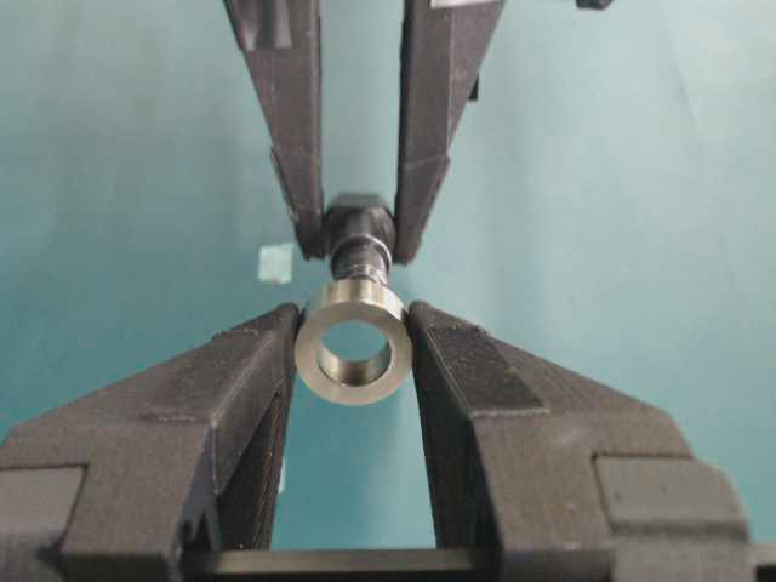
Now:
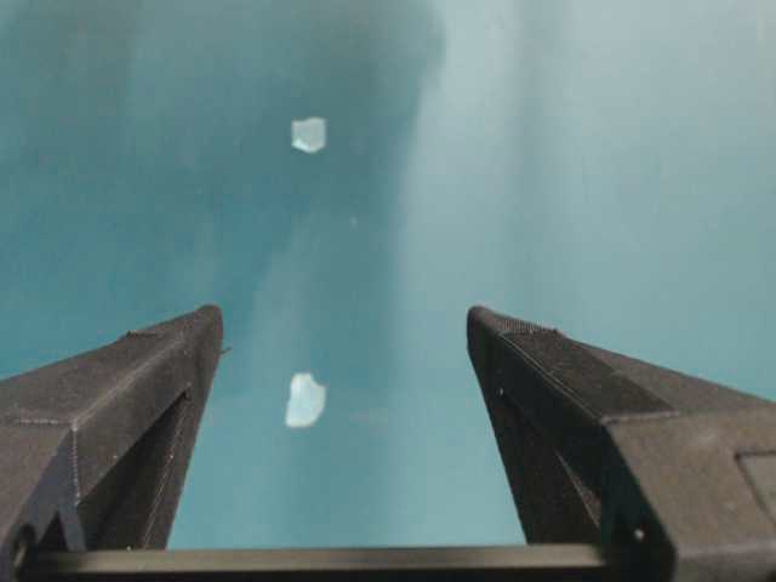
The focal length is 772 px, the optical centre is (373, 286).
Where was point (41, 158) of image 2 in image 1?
out of view
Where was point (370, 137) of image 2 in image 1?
[343, 467]
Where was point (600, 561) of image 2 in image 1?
on the gripper
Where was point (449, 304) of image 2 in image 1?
out of view
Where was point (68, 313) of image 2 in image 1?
out of view
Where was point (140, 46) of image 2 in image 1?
[76, 367]
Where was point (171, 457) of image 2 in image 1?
on the gripper
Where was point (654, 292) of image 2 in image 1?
out of view
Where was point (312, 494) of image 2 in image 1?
out of view
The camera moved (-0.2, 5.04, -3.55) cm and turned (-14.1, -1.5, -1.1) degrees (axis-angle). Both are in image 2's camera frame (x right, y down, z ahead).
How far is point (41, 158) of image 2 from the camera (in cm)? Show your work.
Same point in image 1: out of view, so can't triangulate
Depth by eye: about 26.7 cm
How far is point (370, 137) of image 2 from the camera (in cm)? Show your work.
Same point in image 1: (343, 467)
Lens distortion: small
With the camera's turn undone = (343, 467) rotated by (14.1, 1.5, 1.1) degrees = (362, 273)
Parallax in y = 273 - 137 = 136 px
Pixels from centre = 273 - 286 = -13 px
Depth = (focal length * move down - pixels from centre * move ahead) / parallax = (772 * 5.04 - (-13) * (-3.55)) / 136 = (3890.88 - 46.15) / 136 = 3844.73 / 136 = 28.3 cm
